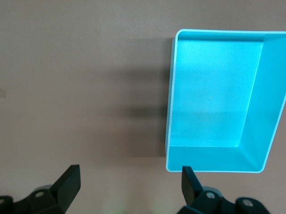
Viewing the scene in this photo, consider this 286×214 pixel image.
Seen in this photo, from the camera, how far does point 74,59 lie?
0.425 meters

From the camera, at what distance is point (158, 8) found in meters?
0.388

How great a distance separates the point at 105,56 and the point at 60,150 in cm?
31.2

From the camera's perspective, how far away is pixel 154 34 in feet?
1.336

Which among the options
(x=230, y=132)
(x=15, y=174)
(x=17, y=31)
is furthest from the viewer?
(x=15, y=174)

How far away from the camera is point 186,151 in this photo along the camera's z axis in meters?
0.491

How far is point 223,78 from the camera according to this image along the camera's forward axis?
442 mm

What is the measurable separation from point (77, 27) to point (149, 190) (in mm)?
519

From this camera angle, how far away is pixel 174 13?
1.285ft

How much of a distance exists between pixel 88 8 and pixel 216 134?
46.6cm

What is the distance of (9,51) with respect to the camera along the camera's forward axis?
0.417 m

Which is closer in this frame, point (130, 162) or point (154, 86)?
point (154, 86)

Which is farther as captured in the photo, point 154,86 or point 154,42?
point 154,86

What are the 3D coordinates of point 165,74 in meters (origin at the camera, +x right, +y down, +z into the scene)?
(0.053, -0.085, 0.438)

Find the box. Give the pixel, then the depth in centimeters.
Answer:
[214, 102], 46.5 centimeters

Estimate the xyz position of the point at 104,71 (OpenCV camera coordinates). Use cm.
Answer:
(-10.0, -9.1, 43.5)

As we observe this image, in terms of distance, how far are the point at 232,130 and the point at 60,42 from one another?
0.514 m

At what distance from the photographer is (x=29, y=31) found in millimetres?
403
